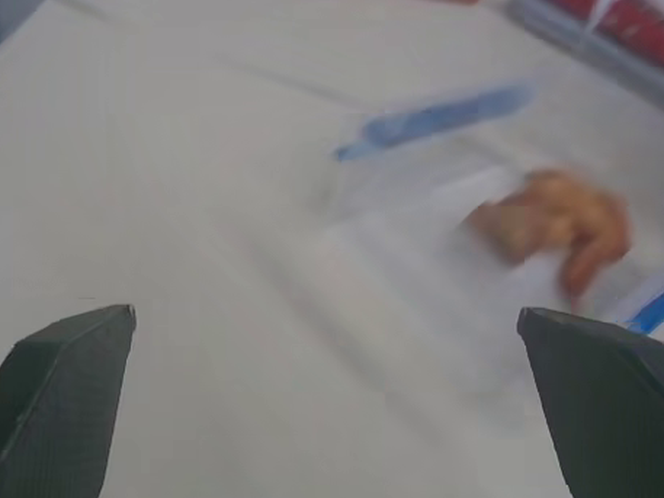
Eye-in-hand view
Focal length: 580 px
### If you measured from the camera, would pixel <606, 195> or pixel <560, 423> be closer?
pixel <560, 423>

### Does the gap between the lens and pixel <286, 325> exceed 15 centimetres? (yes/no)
Yes

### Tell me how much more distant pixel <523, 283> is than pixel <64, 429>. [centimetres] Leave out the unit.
20.2

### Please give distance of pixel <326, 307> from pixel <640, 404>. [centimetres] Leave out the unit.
15.8

